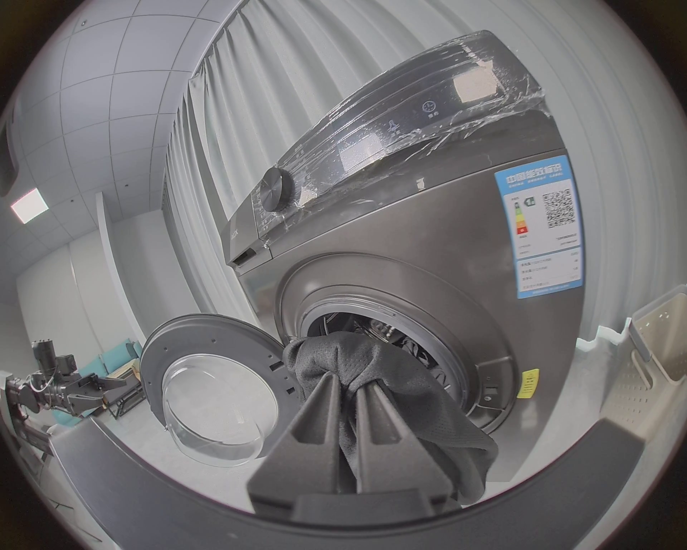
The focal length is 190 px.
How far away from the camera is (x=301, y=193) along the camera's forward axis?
209mm

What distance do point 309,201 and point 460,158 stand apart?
0.157 metres

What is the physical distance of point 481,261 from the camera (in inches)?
5.50

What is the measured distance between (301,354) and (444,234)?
14.6cm

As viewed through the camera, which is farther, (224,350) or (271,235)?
(224,350)

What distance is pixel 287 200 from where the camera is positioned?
221 millimetres

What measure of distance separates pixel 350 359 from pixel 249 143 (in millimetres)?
1261

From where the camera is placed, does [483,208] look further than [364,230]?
No

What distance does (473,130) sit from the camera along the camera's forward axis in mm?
99

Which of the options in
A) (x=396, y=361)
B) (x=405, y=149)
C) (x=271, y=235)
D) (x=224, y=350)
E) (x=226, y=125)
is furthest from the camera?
(x=226, y=125)

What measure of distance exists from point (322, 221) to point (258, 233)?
0.446ft

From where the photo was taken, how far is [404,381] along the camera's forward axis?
7.7 cm

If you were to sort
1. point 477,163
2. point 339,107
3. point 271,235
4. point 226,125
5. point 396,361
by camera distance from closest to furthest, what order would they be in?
point 396,361 < point 477,163 < point 339,107 < point 271,235 < point 226,125

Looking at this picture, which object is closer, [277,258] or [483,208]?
[483,208]

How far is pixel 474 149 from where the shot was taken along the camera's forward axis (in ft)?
0.353

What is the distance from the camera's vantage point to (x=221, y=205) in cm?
116.0

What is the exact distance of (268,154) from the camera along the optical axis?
84.2cm

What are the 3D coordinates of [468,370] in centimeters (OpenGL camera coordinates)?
(15.7, -12.1, -19.1)

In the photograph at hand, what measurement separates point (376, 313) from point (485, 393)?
0.190 m

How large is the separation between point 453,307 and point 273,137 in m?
1.075

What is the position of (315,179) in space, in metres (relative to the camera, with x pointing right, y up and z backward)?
(-0.033, 0.104, -0.192)

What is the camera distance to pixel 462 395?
202mm

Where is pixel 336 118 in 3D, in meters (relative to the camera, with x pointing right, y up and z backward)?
(-0.008, 0.162, -0.159)
